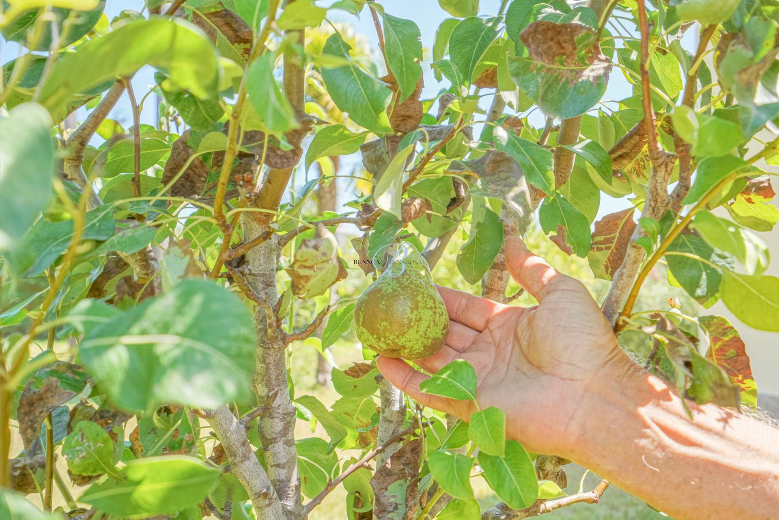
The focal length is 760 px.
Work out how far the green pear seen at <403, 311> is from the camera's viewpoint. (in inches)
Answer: 22.7 inches.
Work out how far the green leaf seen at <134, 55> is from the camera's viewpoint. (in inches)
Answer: 13.5 inches.
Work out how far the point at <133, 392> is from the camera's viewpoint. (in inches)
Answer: 12.8 inches.
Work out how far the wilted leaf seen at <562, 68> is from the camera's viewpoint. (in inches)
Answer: 20.0 inches.
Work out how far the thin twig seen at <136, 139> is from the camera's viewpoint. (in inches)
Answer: 19.7 inches.
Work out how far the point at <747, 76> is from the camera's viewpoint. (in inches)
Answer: 15.8 inches.
